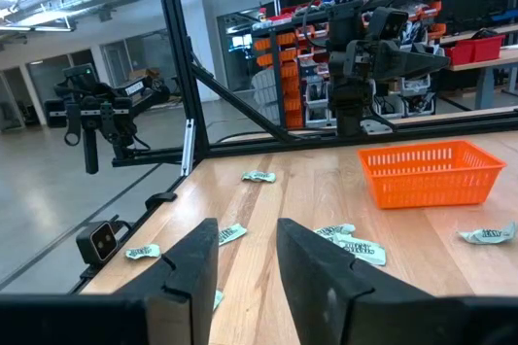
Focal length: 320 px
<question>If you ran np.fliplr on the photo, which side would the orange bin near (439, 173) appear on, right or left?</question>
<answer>left</answer>
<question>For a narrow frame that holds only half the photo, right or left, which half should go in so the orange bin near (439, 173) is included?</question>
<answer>right</answer>
